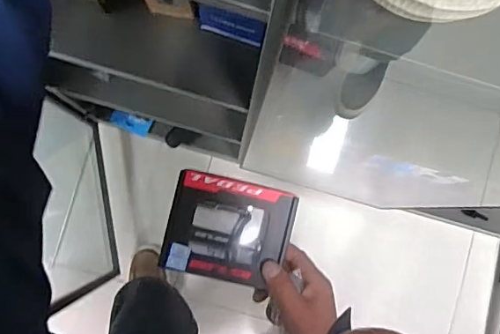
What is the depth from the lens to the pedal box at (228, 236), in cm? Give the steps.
Edges: (168, 216), (288, 245)
Real span parallel to the image plane: about 13.9 cm
Span in the image = sqrt((288 - 168)^2 + (245 - 216)^2) = 123 px
Focal length: about 490 px
Depth = focal length * real span / span in the image = 490 * 13.9 / 123 = 55.4 cm
